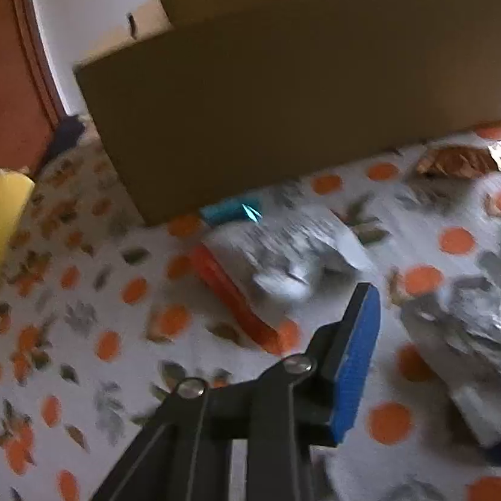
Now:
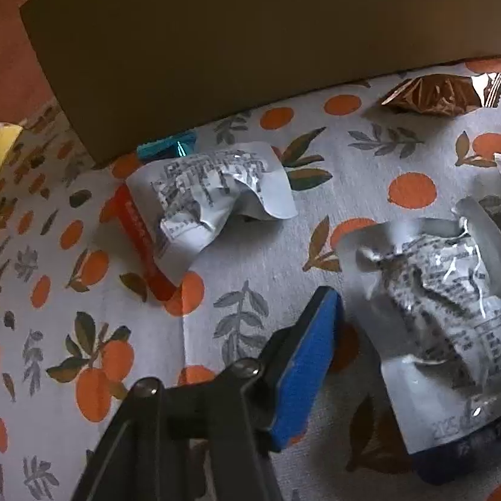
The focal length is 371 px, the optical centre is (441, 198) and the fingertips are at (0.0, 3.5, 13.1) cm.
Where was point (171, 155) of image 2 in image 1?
[244, 219]
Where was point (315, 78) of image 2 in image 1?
[355, 148]
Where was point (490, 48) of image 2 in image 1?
[492, 115]
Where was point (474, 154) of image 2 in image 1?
[497, 209]
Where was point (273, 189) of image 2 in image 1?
[347, 246]
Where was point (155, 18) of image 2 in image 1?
[218, 95]
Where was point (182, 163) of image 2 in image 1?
[261, 226]
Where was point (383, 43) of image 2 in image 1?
[411, 118]
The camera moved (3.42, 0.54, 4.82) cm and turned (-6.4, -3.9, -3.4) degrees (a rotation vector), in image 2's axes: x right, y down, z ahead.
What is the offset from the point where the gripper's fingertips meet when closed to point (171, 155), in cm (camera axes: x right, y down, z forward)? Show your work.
Match in image 1: (244, 219)
Lens distortion: too large to triangulate
Depth by eye ≈ 14.9 cm
Right of the camera ≈ -13.5 cm
Down from the camera ≈ -2.1 cm
Offset = (right, down, depth) − fingertips = (-13.5, -2.1, 14.9) − (0.0, 3.5, 13.1) = (-13.5, -5.6, 1.8) cm
If I closed now, would that point be between the fingertips? no
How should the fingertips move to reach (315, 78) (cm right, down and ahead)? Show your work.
Match in image 1: (355, 148)
Lens distortion: too large to triangulate
Depth by eye ≈ 19.8 cm
Right of the camera ≈ -7.3 cm
Down from the camera ≈ -6.9 cm
Offset = (right, down, depth) − fingertips = (-7.3, -6.9, 19.8) − (0.0, 3.5, 13.1) = (-7.3, -10.4, 6.7) cm
If I closed now, would that point be between the fingertips? no
